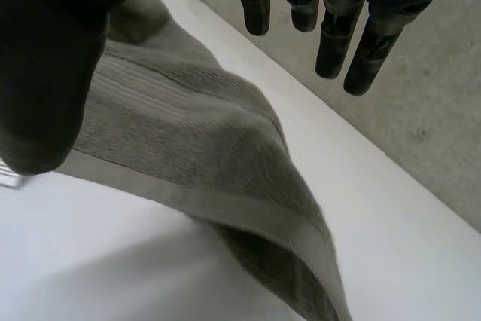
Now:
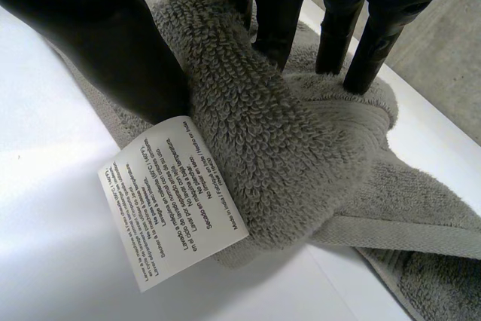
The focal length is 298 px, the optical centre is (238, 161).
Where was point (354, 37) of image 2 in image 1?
[292, 75]
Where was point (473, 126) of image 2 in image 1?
[394, 150]
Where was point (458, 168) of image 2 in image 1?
[379, 189]
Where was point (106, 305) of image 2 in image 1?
out of view
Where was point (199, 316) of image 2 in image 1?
out of view
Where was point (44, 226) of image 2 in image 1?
out of view
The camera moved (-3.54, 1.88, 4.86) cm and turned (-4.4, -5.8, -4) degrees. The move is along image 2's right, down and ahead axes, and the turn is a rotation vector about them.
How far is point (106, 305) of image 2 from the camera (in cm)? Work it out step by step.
In image 1: out of view, so can't triangulate
Estimated depth ≈ 11.5 cm
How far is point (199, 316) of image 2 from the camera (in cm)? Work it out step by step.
In image 1: out of view, so can't triangulate
Estimated depth ≈ 12.4 cm
